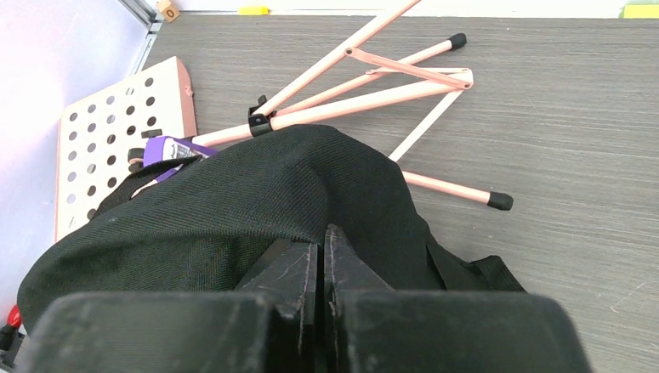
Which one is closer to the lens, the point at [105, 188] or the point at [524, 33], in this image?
point at [524, 33]

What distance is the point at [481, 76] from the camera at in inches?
20.7

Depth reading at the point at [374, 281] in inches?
3.4

